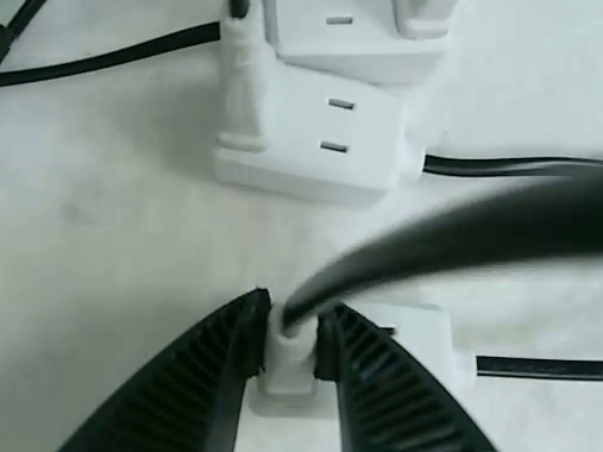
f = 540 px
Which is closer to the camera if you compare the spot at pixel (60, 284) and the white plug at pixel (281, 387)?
white plug at pixel (281, 387)
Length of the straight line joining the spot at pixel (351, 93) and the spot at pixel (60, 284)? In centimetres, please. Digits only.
10.0
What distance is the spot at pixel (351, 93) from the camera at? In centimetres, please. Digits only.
15.5
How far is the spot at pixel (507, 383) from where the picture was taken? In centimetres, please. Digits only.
15.8
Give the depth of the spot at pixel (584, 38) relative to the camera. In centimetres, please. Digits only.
17.3
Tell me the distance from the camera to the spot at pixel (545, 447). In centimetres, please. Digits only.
15.6
